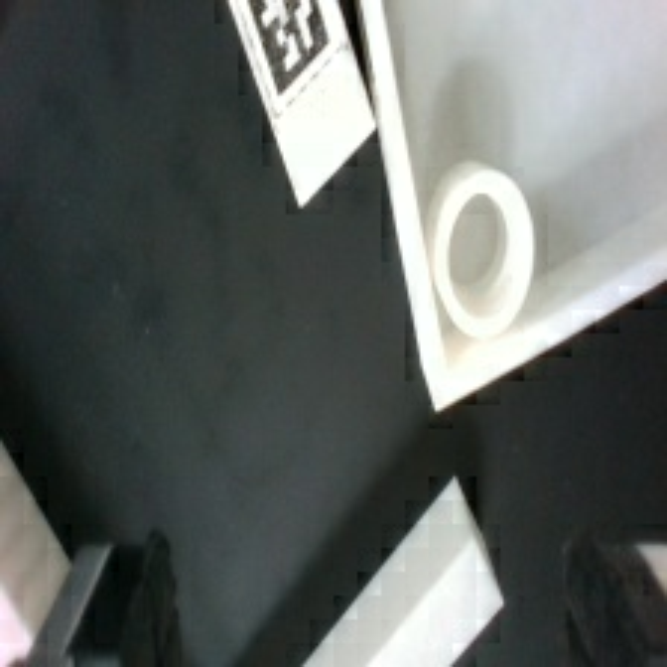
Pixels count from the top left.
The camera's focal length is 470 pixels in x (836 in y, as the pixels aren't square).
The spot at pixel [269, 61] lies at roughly 156 millimetres from the camera.
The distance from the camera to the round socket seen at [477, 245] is 187 millimetres.
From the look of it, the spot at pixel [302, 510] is 209 millimetres from the camera.
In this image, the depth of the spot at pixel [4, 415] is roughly 204 millimetres.
